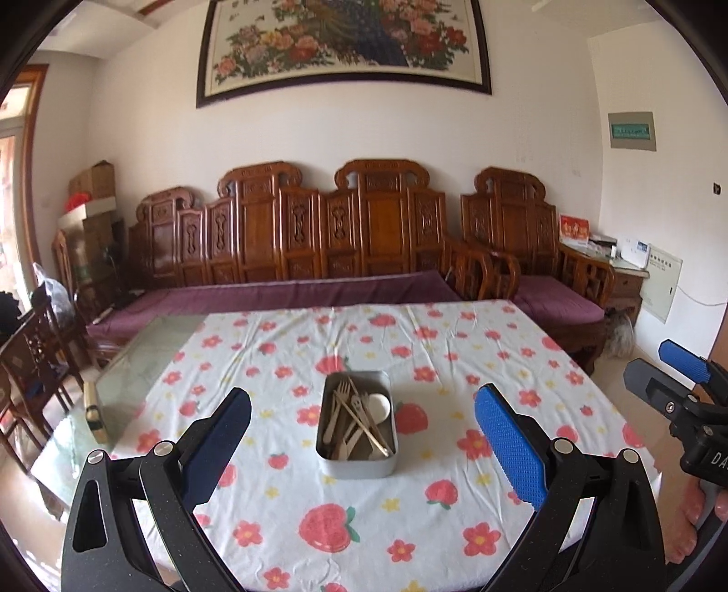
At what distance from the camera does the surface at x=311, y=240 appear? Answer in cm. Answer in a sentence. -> The camera sees the surface at x=311, y=240 at a depth of 147.3cm.
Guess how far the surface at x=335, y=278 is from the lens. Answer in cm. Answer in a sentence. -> In camera coordinates, the surface at x=335, y=278 has a depth of 151.9cm.
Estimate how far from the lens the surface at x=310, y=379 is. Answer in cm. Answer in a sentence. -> The estimated depth of the surface at x=310, y=379 from the camera is 59.6cm.
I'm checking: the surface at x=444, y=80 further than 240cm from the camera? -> Nope.
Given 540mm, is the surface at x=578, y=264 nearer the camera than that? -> Nope.
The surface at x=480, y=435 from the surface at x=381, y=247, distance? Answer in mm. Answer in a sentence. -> In the real scene, the surface at x=480, y=435 and the surface at x=381, y=247 are separated by 1203mm, point to point.
